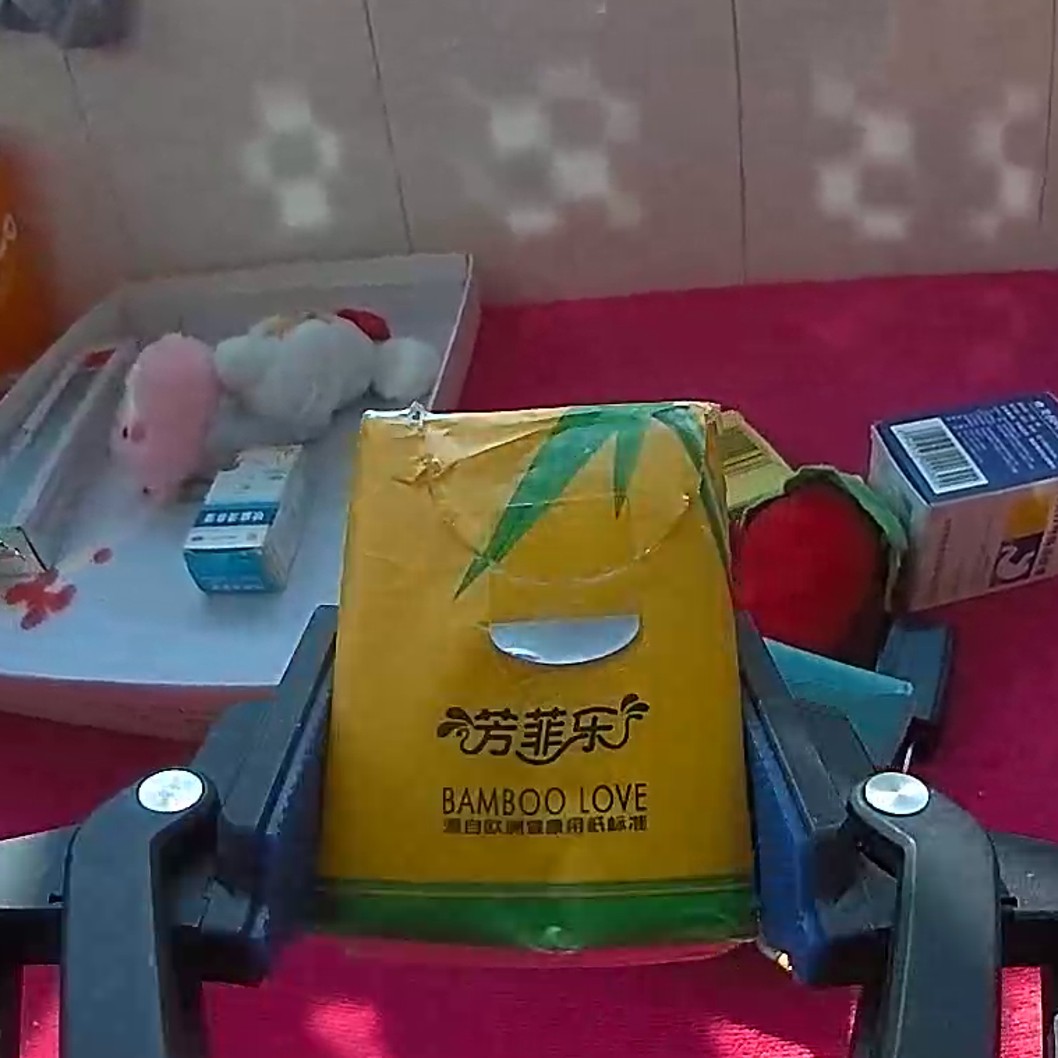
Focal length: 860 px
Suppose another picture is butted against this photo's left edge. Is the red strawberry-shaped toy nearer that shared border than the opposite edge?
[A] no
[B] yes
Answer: A
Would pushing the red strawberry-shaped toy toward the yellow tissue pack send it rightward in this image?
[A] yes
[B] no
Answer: B
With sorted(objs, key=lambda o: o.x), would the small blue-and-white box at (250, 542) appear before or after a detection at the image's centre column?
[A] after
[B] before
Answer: B
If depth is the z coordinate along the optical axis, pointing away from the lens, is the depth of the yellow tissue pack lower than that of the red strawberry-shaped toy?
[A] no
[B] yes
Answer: B
